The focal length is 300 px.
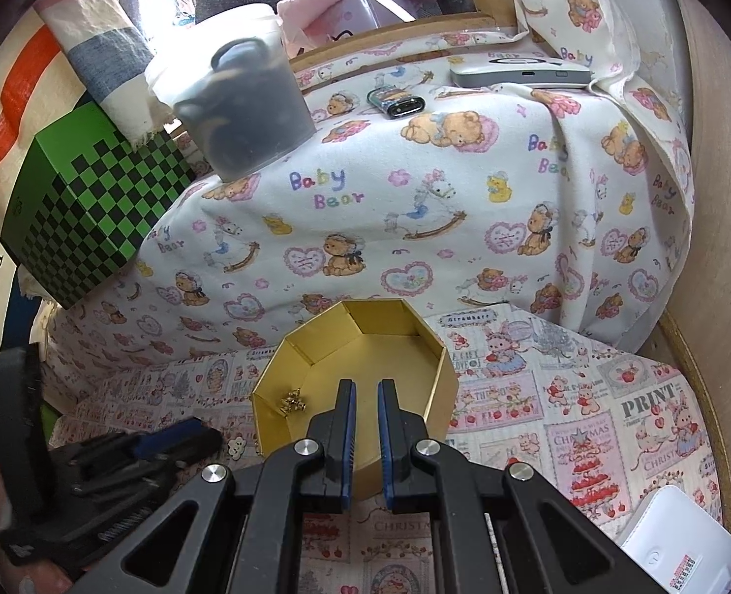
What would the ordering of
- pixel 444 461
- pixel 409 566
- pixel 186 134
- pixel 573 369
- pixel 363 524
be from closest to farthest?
pixel 444 461, pixel 409 566, pixel 363 524, pixel 573 369, pixel 186 134

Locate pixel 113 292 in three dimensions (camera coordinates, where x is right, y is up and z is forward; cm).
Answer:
(-24.8, 0.8, 22.0)

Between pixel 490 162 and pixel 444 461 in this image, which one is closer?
pixel 444 461

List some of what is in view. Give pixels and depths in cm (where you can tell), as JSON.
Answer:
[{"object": "grey plastic tub", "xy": [244, 111], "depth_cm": 14.2}, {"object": "phone", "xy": [519, 74], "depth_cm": 12.9}, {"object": "white case", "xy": [677, 555]}, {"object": "green checkered box", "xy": [86, 214]}]

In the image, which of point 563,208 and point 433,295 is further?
point 433,295

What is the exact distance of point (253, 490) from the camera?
2.46 inches

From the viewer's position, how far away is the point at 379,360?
0.211m

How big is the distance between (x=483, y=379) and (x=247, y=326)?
0.195m

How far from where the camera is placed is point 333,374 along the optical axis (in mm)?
218

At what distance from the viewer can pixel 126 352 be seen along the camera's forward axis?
296mm

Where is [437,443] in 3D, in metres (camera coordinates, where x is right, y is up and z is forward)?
(0.021, -0.042, 0.079)

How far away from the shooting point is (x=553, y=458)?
131 millimetres

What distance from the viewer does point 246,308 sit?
0.232 metres

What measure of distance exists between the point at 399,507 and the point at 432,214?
14.3 centimetres

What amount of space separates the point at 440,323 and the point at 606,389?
13.8 cm

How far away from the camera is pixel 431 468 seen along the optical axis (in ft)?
0.230

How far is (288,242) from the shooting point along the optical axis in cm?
18.9

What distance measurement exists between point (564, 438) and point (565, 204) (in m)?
0.141
